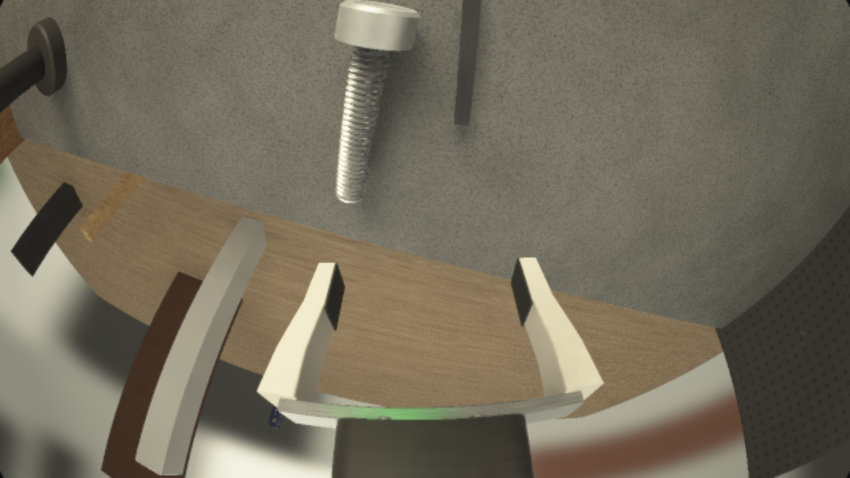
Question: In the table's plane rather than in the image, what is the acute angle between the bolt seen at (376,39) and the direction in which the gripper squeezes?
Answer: 74 deg.

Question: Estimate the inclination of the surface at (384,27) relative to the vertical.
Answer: 69 deg.

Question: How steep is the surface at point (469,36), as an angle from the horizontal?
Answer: 0 deg.

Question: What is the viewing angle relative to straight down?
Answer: 47 deg.

